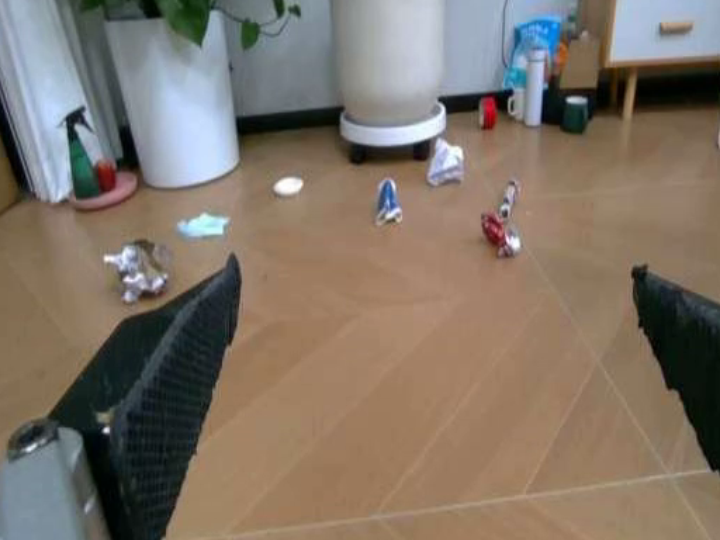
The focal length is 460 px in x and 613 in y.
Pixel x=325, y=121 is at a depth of 6.9 feet.
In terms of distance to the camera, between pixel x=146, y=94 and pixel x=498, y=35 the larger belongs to pixel x=498, y=35.
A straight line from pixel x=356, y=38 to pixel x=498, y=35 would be 2.7 feet long.
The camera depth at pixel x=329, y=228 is 4.2 feet.
